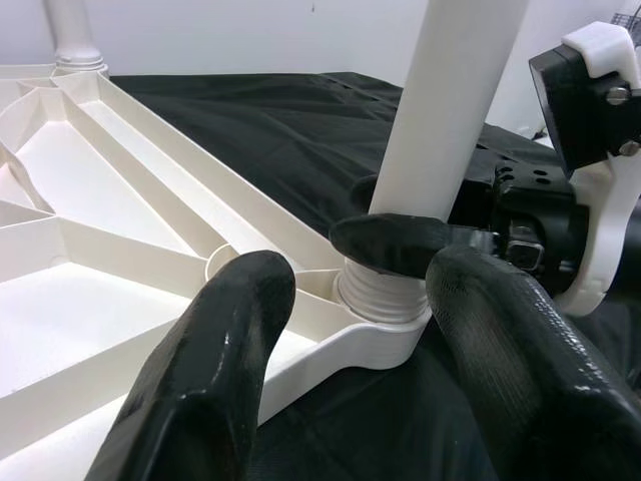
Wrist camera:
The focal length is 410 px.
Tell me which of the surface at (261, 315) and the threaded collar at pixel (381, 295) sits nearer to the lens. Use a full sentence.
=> The nearer to the camera, of the surface at (261, 315) and the threaded collar at pixel (381, 295), is the surface at (261, 315).
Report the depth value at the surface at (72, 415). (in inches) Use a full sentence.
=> The surface at (72, 415) lies at roughly 5.7 in from the camera.
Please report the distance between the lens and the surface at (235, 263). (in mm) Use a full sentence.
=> The range from the camera to the surface at (235, 263) is 89 mm.
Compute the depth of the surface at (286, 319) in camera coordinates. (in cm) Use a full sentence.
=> Measured from the camera, the surface at (286, 319) is 9.8 cm away.
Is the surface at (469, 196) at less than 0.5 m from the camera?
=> yes
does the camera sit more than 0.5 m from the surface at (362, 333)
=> no
